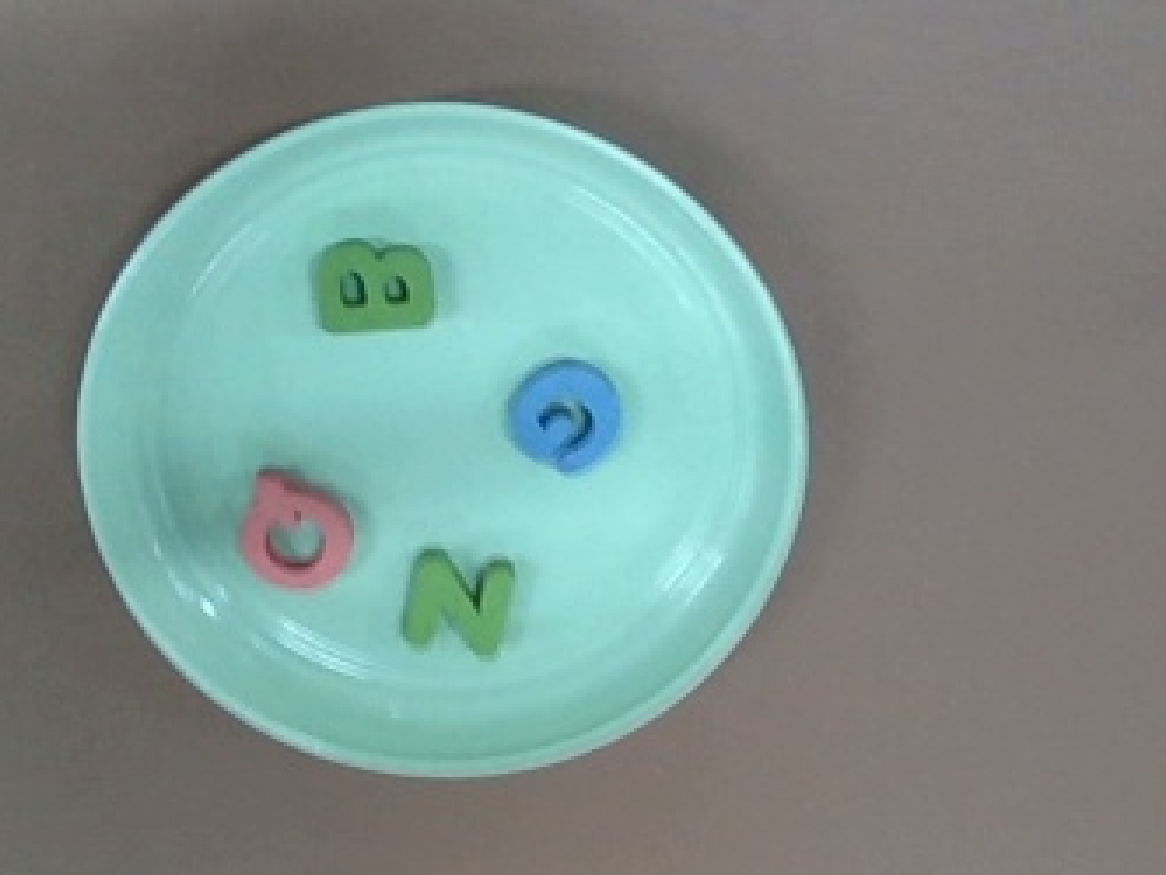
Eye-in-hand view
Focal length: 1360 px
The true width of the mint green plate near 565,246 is 19.8 centimeters.
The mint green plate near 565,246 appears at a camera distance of 37.1 centimeters.
